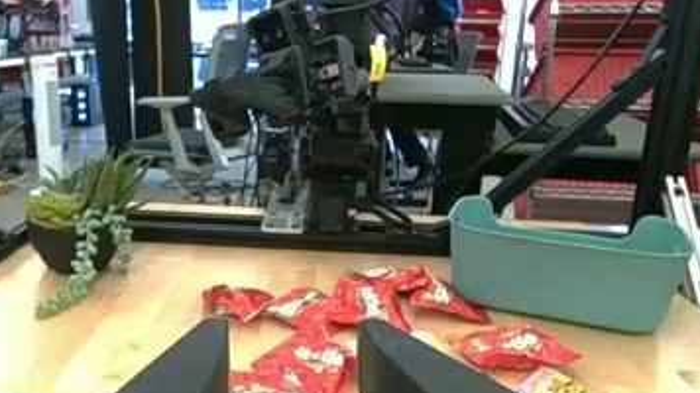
**Question:** What margin of depth does the surface at (455, 144) have over the surface at (293, 238)? Round it.
**Answer:** My estimate is 45 centimetres.

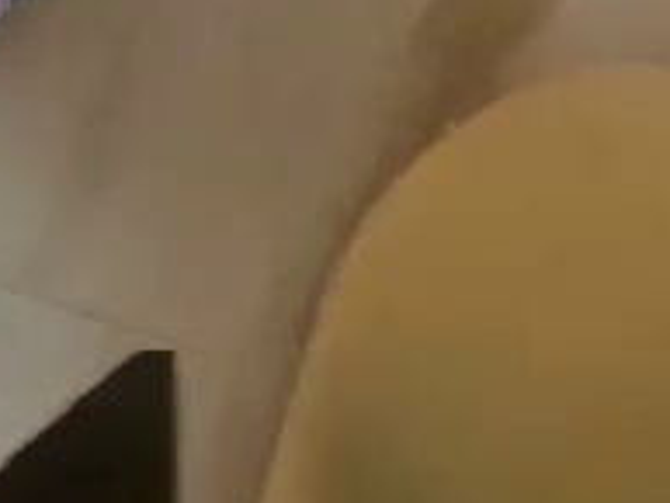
**Question:** What margin of depth does the surface at (279, 418) have over the surface at (244, 60)? Round it.
**Answer:** My estimate is 3 centimetres.

